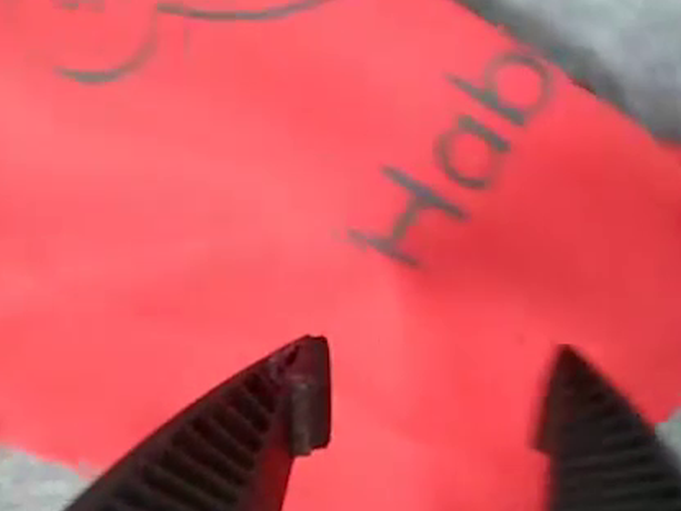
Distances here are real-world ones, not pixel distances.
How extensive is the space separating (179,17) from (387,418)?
0.333ft

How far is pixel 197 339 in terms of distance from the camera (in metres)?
0.175

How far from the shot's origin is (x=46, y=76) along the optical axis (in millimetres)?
147

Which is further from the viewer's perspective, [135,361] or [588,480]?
[135,361]

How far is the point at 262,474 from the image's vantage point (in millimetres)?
101

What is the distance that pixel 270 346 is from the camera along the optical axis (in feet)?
0.570

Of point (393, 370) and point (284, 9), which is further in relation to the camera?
point (393, 370)

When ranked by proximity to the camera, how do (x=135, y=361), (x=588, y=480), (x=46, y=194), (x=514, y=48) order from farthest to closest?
(x=135, y=361), (x=46, y=194), (x=514, y=48), (x=588, y=480)

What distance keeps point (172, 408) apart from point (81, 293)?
0.037 meters

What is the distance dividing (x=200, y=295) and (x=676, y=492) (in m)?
0.109

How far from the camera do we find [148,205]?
0.159m

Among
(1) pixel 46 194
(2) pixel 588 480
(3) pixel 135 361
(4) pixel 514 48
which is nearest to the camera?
(2) pixel 588 480

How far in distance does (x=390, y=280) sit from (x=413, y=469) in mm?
56

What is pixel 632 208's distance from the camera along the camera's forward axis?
0.142 m

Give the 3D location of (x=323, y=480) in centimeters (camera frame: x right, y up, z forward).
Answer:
(-0.4, -5.8, 19.3)

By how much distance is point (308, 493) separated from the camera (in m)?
0.196

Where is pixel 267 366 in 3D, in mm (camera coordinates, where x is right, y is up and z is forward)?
(-12, -18, 121)

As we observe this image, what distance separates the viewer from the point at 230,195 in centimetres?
15.6

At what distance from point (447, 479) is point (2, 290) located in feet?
0.377

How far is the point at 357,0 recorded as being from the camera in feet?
0.440

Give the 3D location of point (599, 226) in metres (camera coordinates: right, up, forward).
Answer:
(0.052, 0.006, 0.146)

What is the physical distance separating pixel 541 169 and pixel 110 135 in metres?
0.086

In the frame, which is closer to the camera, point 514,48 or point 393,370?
point 514,48
